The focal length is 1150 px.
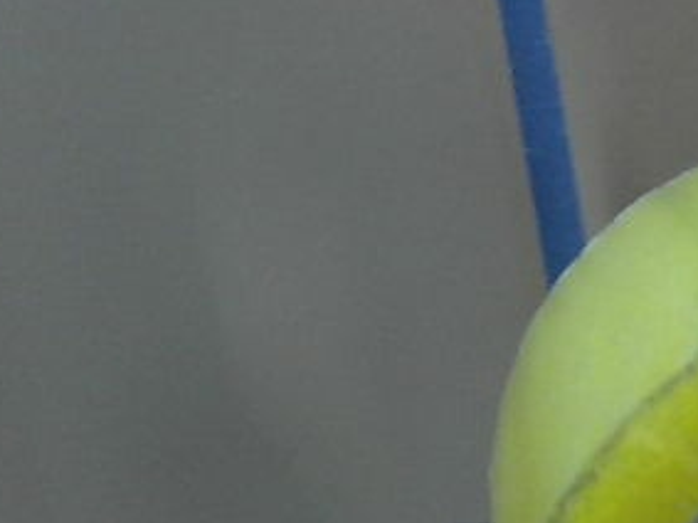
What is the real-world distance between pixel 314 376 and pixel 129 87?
0.247ft

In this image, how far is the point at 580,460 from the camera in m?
0.128

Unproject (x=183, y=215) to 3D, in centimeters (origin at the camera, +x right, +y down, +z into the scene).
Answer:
(-3.6, -1.0, 25.9)

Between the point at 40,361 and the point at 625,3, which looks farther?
the point at 40,361

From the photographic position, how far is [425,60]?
0.805 ft

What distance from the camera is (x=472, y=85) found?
244 millimetres

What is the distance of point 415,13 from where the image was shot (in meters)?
0.244

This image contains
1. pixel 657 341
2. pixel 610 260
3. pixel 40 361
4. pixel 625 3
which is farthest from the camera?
pixel 40 361

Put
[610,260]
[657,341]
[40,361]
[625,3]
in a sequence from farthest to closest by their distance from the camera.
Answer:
1. [40,361]
2. [625,3]
3. [610,260]
4. [657,341]

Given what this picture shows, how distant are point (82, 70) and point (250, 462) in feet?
0.309

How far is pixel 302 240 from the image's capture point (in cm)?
25.5

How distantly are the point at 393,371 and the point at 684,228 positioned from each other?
11.8 cm

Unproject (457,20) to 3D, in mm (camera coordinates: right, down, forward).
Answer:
(23, -52, 243)

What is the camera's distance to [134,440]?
0.267 m

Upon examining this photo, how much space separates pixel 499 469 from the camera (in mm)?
163

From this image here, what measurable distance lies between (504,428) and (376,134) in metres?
0.099

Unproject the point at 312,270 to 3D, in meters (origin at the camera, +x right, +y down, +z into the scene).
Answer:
(-0.008, 0.002, 0.255)

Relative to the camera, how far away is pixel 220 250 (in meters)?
0.258

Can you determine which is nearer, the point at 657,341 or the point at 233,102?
the point at 657,341

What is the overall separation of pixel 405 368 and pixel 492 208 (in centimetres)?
4.0

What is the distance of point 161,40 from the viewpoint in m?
0.255

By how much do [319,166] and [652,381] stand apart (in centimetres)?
13.9
